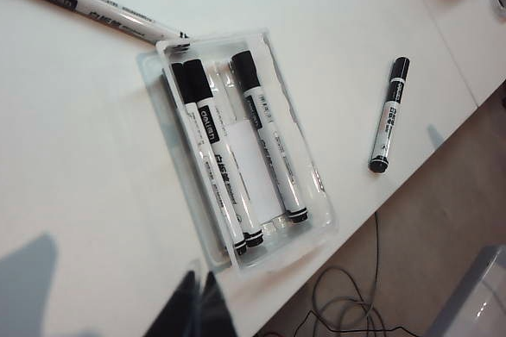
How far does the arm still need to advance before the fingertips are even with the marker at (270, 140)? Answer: 202mm
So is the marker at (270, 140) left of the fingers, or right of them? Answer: right
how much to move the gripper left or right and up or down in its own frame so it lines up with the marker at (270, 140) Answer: right by 34mm, down by 77mm
